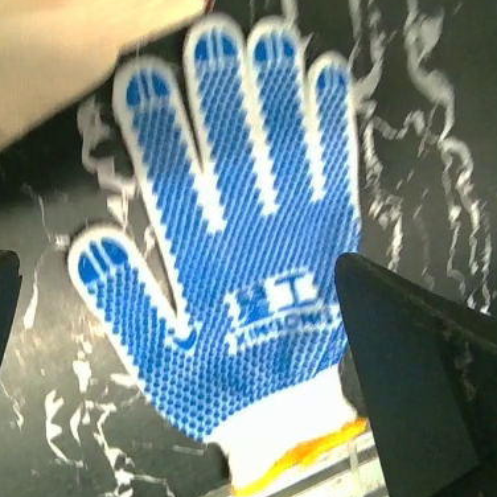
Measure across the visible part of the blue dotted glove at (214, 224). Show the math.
Physical span ≈ 18.9 cm
Edges: (209, 441), (219, 17)
Apparent span = √((219 − 209)² + (441 − 17)²) = 424 px
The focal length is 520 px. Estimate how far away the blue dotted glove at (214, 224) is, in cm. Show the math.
Distance = focal length × physical span / apparent span = 520 × 18.9 / 424 = 23.2 cm
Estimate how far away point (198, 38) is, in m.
0.218
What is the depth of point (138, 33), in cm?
20.0
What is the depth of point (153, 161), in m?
0.221
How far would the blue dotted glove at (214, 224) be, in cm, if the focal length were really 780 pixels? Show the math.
Distance = focal length × physical span / apparent span = 780 × 18.9 / 424 = 34.8 cm
